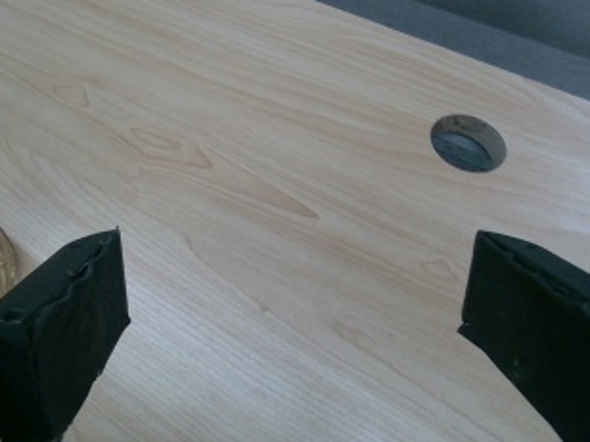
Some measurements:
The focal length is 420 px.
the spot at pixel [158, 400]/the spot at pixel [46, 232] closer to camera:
spot at pixel [158, 400]
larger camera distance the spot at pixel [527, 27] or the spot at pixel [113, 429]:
spot at pixel [527, 27]
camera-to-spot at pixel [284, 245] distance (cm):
23.3
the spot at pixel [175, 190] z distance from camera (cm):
24.4
